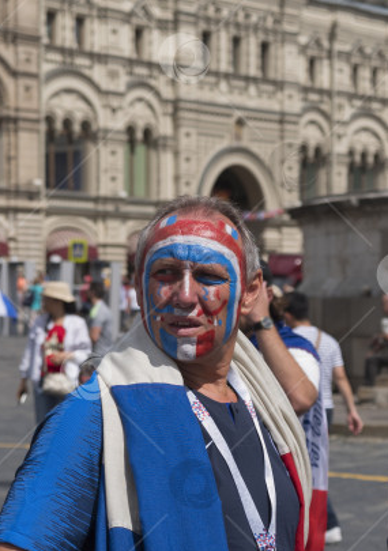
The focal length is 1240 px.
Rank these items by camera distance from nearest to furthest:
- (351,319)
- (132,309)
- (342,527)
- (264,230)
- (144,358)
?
(144,358) < (342,527) < (351,319) < (132,309) < (264,230)

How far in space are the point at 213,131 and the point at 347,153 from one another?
27.1 ft

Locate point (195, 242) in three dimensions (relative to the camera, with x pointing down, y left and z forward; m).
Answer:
(-0.06, 0.00, 2.22)

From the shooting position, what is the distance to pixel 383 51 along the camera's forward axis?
179ft

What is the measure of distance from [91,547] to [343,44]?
52.1 metres

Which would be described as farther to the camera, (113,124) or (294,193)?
(294,193)

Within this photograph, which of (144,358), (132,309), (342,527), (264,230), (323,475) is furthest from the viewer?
(264,230)

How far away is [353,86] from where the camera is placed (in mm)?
53756

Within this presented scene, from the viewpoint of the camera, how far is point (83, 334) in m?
8.96

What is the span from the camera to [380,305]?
16733mm

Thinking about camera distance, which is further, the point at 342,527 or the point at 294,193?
the point at 294,193

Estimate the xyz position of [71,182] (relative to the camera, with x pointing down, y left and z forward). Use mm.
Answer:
(-3221, 4264, 43235)

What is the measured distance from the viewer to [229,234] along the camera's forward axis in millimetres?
2287

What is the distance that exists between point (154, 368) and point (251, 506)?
1.01 ft

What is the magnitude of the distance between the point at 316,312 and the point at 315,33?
116 feet

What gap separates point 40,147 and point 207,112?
858cm

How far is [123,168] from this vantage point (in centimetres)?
4479

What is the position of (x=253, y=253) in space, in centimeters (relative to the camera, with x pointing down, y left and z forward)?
(-4, -12, 244)

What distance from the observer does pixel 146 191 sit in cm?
4611

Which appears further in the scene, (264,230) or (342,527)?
(264,230)

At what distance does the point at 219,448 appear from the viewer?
2186 mm

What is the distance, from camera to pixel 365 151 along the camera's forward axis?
180ft

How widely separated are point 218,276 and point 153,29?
145ft
